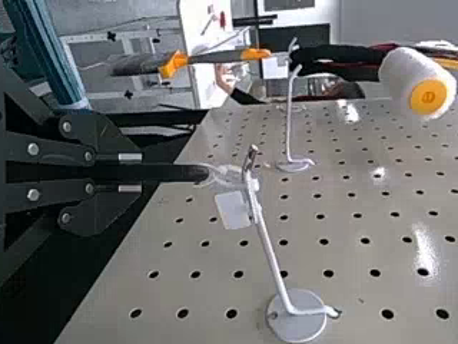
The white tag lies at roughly 14.8 cm from the camera.
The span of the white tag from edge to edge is 1.4 cm.
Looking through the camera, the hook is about 15.5 cm away.
